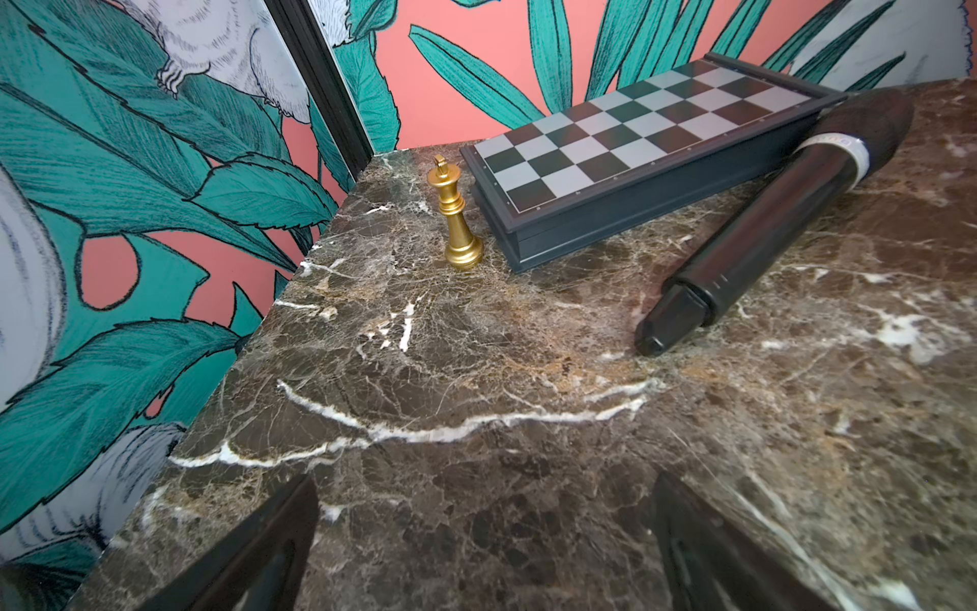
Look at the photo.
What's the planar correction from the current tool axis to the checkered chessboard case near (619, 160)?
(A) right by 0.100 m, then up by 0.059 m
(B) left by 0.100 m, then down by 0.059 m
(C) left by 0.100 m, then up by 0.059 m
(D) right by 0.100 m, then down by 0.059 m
A
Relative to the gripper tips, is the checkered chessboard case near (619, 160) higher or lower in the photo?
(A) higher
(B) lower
A
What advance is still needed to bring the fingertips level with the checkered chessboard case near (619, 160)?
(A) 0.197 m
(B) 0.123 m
A
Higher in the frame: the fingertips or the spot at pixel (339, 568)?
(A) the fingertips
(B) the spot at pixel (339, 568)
A
